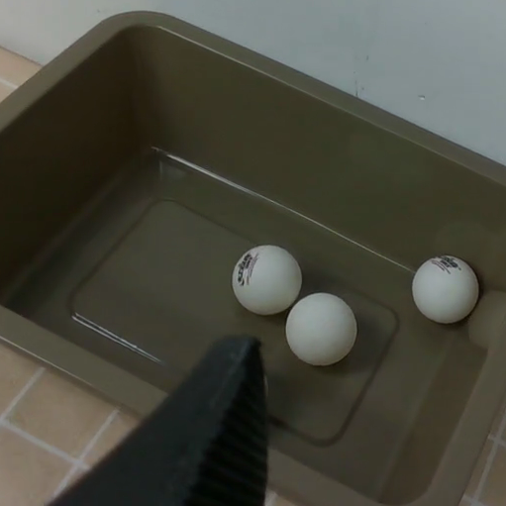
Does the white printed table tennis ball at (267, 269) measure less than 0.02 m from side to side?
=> No
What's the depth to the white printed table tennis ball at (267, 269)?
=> Around 51.1 cm.
